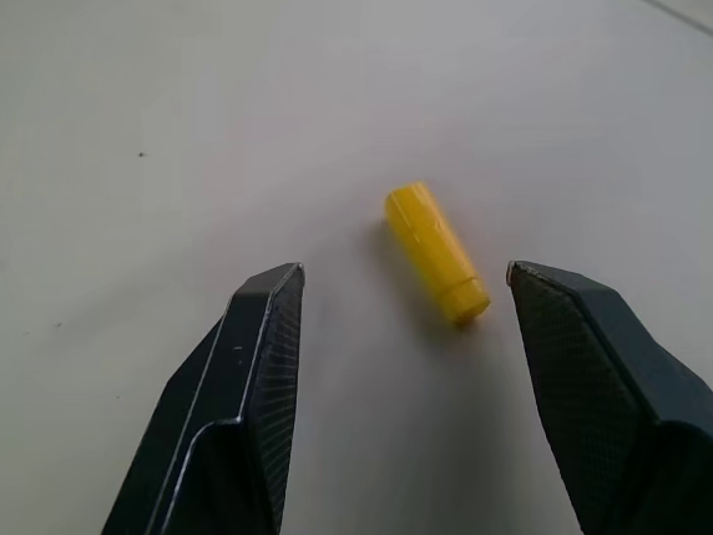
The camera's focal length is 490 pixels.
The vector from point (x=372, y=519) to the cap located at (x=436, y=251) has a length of 2.2 inches.
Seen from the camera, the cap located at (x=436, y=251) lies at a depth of 4.5 inches.
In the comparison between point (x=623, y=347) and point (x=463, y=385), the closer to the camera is point (x=623, y=347).
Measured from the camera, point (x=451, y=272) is 4.4 inches away.
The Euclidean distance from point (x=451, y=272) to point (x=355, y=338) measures 1.0 inches.
